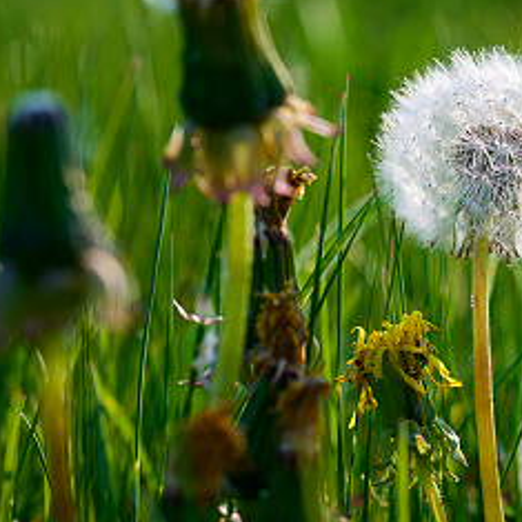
**Not the pixel distance, the real one: how far is the green stem @ (234, 296) from the dandelion seed @ (498, 158), in mm? Tell me briefly.**
Around 87 millimetres.

**Distance of the dried flower head @ (229, 78) from the lens, in mm? Tell me briefly.**
260 millimetres.

**Depth of the green stem @ (234, 296) from the viewer, in mm? Tell me briefly.**
The green stem @ (234, 296) sits about 278 millimetres away.

**From the camera's point of view, is point (45, 114) or the dandelion seed @ (498, 158) farther away? Tell me briefly.**
My answer is the dandelion seed @ (498, 158).

**Which is closest to the camera between point (221, 74) and point (432, 147)? Tell me briefly.**
It's point (221, 74).

**How far off is point (221, 74) from point (45, 114), in mm? Tell me briefly.**
The distance is about 29 millimetres.

**point (500, 241) further than 150 millimetres from cam**
Yep

